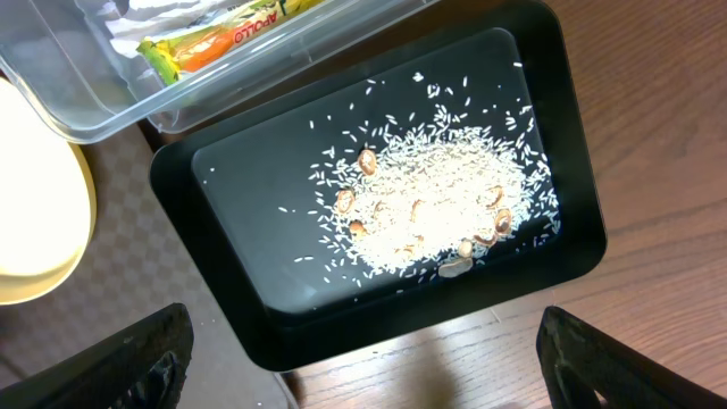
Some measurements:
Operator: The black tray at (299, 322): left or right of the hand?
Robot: left
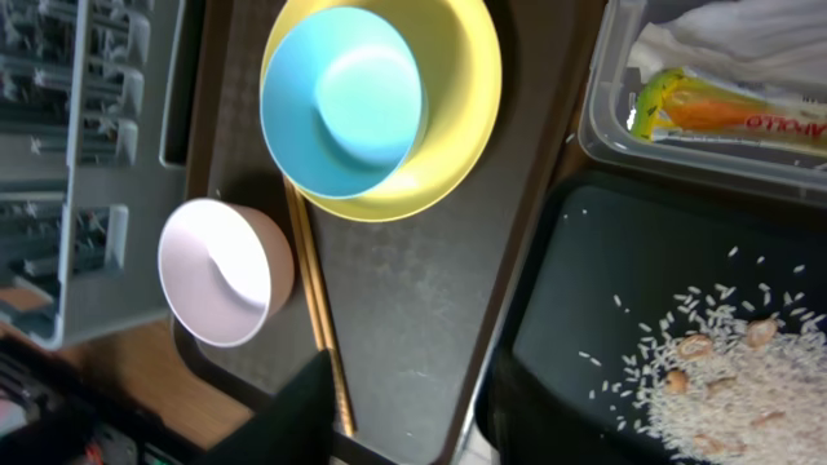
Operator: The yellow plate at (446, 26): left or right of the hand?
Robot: right
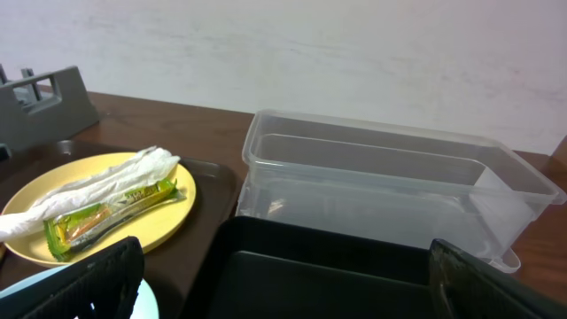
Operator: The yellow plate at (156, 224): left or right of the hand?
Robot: left
